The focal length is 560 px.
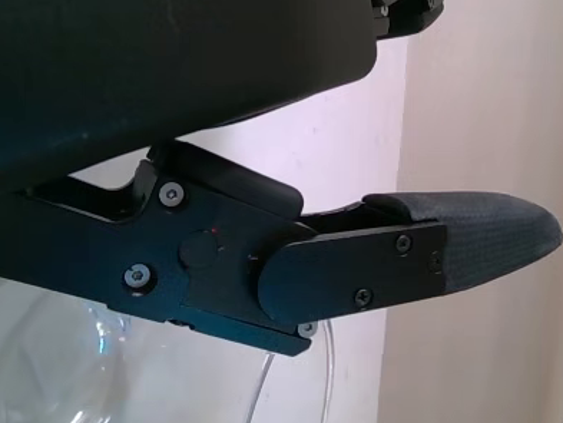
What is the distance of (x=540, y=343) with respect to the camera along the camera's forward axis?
0.494 meters

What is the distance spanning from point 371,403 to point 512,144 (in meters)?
0.272

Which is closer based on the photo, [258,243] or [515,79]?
[258,243]

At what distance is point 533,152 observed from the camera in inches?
18.83

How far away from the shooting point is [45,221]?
82mm

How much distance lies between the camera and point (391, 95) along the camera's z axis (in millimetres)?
475

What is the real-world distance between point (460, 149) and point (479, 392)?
0.226m

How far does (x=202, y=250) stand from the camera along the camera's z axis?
88mm

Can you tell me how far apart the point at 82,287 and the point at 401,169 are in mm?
464

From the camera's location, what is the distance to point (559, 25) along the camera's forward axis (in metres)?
0.457

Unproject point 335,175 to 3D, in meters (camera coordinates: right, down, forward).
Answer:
(0.037, -0.024, 0.379)

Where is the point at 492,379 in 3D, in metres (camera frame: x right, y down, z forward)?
(0.195, 0.155, 0.511)

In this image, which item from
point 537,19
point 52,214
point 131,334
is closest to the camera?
point 52,214

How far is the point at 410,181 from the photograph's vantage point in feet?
1.716

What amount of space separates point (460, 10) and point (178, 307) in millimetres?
468

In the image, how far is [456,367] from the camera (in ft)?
1.711

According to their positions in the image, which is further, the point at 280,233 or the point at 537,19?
the point at 537,19

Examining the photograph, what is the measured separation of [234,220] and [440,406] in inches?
19.88

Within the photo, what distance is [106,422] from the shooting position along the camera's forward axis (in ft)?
0.608

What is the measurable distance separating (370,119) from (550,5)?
0.636ft

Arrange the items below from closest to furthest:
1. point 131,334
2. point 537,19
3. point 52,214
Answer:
point 52,214 → point 131,334 → point 537,19

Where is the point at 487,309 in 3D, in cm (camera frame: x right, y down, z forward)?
(18.9, 8.9, 50.5)
